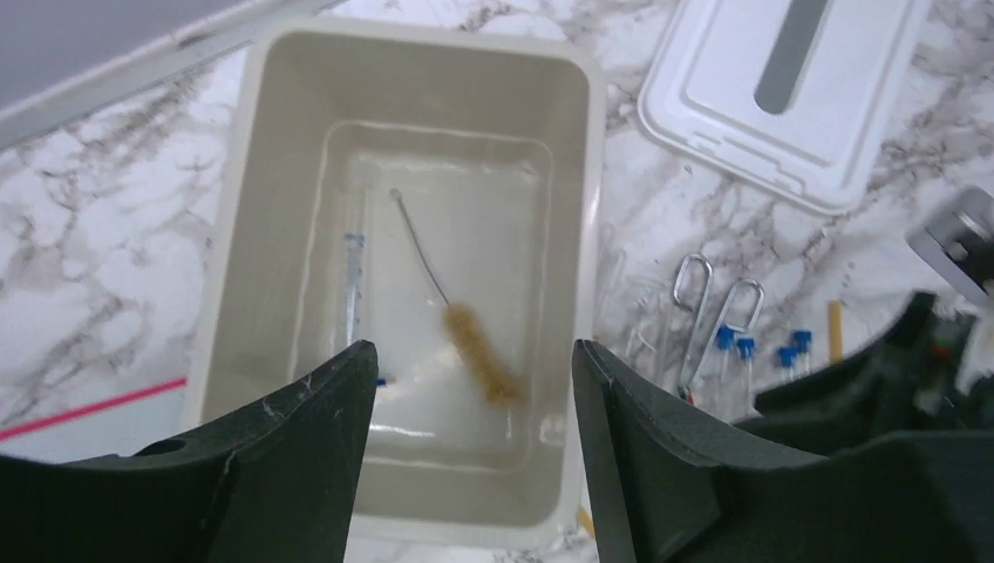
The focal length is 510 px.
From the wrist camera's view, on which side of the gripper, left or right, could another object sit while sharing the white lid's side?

Right.

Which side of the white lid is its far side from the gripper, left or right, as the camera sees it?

Right.

